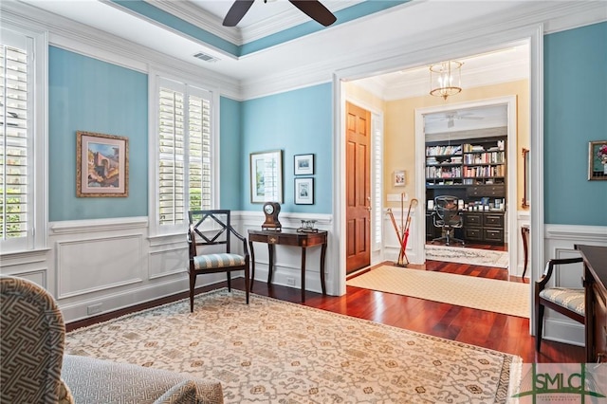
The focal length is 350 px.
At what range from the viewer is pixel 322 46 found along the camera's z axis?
3912mm

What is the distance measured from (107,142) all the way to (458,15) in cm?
368

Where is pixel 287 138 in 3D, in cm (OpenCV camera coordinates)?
(-21, -86, 472)

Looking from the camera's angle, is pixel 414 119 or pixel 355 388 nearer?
pixel 355 388

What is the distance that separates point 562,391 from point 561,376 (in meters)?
0.20

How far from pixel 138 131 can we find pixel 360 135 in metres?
3.18

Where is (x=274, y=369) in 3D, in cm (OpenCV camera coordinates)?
(-21, 119, 247)

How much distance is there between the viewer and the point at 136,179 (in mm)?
3900

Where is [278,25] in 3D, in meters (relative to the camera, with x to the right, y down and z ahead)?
(-0.28, -1.97, 3.87)

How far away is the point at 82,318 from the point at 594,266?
4.13m

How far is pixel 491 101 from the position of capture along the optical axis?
5.33 metres

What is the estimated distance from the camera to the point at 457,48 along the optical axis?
3.48 metres

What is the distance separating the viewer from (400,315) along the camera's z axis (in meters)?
3.58

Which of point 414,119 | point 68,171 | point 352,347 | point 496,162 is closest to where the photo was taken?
point 352,347

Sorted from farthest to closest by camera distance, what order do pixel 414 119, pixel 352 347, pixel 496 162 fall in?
pixel 496 162 → pixel 414 119 → pixel 352 347

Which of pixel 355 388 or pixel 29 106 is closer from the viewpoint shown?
pixel 355 388

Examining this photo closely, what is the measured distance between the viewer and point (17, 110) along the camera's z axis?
9.94 ft

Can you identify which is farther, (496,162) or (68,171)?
(496,162)

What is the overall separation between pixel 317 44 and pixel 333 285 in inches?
111

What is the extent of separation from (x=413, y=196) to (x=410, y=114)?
1.44 m

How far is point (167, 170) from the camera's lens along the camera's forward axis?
4.21 meters

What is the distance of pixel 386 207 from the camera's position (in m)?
6.32

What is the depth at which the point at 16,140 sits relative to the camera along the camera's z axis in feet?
9.93
